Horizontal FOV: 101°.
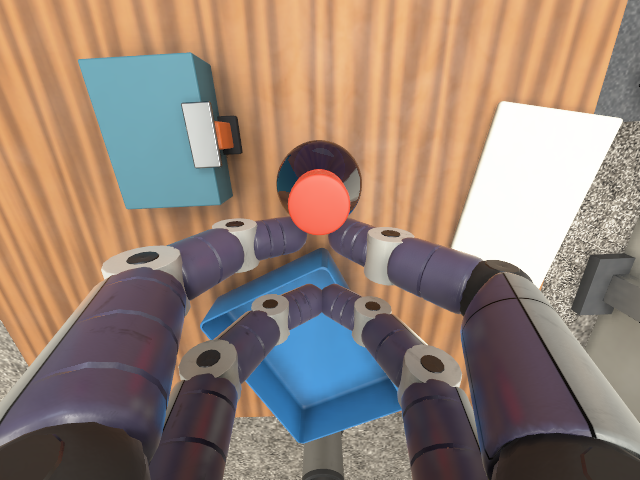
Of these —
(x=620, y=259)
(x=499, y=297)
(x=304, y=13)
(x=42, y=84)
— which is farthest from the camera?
(x=620, y=259)

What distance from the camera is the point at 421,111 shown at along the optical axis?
292 mm

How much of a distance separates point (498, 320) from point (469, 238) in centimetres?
29.3

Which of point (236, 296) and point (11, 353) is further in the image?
point (11, 353)

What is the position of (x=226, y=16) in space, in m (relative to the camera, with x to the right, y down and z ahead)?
(-0.093, -0.221, 0.261)

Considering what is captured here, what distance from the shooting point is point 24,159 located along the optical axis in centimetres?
31.2

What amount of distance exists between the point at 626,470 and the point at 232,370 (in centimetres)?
13.4

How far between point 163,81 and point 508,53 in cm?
34.2

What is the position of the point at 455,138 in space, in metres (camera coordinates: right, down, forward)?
(0.155, -0.116, 0.302)

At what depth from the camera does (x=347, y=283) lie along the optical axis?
0.37m

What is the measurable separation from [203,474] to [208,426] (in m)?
0.02

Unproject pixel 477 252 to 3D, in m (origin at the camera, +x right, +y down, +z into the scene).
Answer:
(0.206, 0.016, 0.345)

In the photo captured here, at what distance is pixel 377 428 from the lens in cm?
165.0

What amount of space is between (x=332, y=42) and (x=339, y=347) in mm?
395

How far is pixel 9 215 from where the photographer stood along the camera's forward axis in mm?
338

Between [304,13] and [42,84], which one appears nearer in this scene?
[304,13]

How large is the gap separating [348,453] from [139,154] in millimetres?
2133

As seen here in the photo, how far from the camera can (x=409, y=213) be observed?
1.097 ft

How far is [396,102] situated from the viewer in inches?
11.36

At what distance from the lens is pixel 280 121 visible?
0.971 ft

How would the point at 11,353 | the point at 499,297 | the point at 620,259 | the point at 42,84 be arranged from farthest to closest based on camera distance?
the point at 11,353
the point at 620,259
the point at 42,84
the point at 499,297

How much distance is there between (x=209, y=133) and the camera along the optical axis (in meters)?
0.26

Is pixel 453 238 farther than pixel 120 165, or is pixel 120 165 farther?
pixel 453 238
